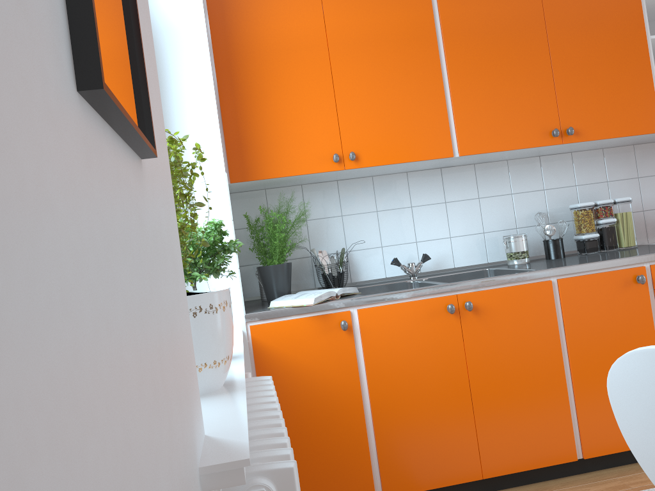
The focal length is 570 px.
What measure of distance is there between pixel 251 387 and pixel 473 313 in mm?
1137

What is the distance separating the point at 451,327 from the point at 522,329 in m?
0.30

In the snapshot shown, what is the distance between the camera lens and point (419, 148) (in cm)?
261

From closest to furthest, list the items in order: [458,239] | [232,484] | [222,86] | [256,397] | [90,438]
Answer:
1. [90,438]
2. [232,484]
3. [256,397]
4. [222,86]
5. [458,239]

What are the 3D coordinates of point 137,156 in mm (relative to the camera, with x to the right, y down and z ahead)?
(-177, -84, 578)

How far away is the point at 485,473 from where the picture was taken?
227cm

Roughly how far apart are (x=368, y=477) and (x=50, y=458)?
2.17 metres

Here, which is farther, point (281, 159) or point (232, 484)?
point (281, 159)

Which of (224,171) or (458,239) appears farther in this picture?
(458,239)

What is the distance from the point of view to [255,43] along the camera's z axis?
8.31 ft

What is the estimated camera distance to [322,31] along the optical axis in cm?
257

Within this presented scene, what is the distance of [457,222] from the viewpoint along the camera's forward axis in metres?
3.00

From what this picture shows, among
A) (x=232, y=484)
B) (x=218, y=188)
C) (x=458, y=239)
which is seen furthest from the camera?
(x=458, y=239)

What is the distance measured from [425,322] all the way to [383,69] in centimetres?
117

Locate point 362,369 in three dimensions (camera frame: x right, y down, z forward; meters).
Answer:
(0.20, 0.52, 2.24)

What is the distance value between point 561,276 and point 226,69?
1690 mm

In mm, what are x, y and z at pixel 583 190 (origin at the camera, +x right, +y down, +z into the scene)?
(1487, -264, 3092)

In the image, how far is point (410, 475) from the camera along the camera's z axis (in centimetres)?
223

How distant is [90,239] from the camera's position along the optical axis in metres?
0.35

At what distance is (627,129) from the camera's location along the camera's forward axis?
9.01 ft

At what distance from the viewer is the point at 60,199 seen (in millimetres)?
298

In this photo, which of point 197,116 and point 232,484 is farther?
point 197,116

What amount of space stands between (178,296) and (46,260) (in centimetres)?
53
